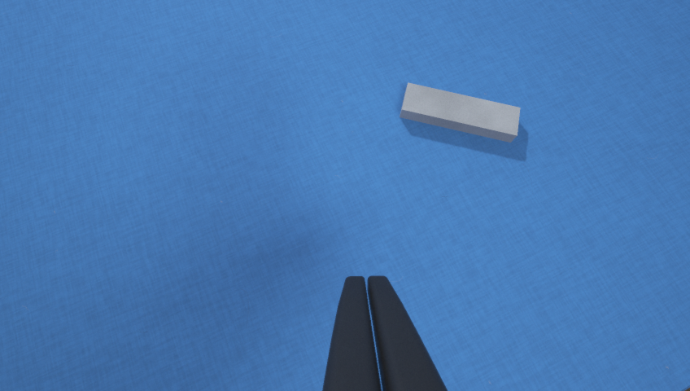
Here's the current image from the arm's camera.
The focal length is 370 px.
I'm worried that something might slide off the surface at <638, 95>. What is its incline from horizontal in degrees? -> 0
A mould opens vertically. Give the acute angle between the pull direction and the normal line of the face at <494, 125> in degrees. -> 0
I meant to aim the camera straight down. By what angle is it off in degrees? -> 19
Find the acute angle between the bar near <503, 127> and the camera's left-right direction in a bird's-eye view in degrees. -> 14
